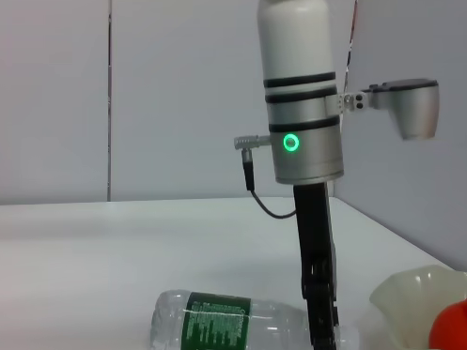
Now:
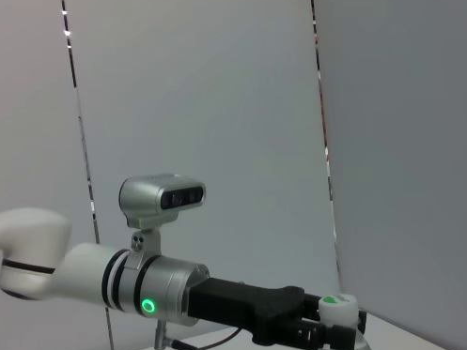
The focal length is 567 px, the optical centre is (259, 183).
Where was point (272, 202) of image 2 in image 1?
hidden
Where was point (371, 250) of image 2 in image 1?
[373, 150]
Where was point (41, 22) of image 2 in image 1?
out of view
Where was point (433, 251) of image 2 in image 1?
[435, 159]
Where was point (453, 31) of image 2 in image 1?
out of view
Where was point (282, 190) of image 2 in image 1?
hidden
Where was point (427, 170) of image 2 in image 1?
[450, 79]
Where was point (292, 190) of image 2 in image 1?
hidden
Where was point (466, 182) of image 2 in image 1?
out of view
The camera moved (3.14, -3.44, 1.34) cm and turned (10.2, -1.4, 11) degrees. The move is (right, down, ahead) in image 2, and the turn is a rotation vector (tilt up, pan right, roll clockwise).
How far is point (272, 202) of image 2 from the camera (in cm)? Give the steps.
Match in image 1: hidden, so can't triangulate
Depth: about 97.9 cm
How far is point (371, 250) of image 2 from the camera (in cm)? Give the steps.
Match in image 1: (373, 150)
Lens distortion: small
Corrected for the turn = (373, 150) rotated by (-10.2, 1.4, -11) degrees = (389, 228)
Parallax in y = 228 - 250 = -22 px
Pixels from centre = 228 - 183 = 45 px
Depth = (focal length * move down - pixels from centre * move ahead) / parallax = (567 * (-3.44) - 45 * 1.34) / (-22) = (-1950.48 - 60.3) / (-22) = -2010.78 / (-22) = 91.4 cm
